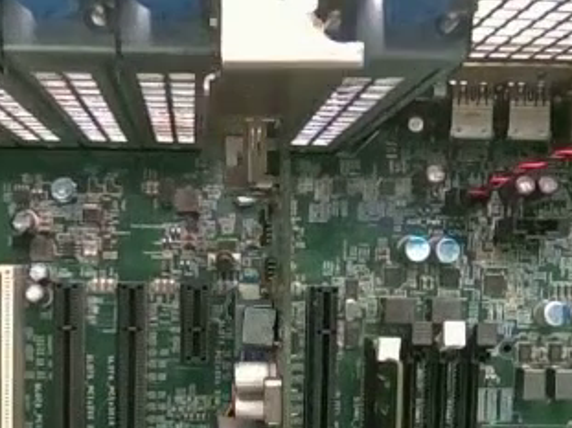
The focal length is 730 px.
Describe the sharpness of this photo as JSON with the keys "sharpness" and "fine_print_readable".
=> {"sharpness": "soft", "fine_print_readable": false}
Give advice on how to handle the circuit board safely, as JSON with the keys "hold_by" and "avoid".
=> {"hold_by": "edges", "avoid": "touching the components or exposing them to static"}
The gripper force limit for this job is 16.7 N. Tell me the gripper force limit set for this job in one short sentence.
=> The gripper force limit is 16.7 N.
camera to the spot at (431, 292) distance pls
In cm, please. Format: JSON
=> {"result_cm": 24}
Ranking the spot at (552, 206) and the spot at (381, 41) by distance from the camera, which comes out farther? Format: JSON
=> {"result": "spot at (552, 206)"}
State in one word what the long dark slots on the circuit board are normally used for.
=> Expansion
Out of the spot at (365, 267) and the spot at (420, 0), which one is the farther away? Format: JSON
=> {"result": "spot at (365, 267)"}
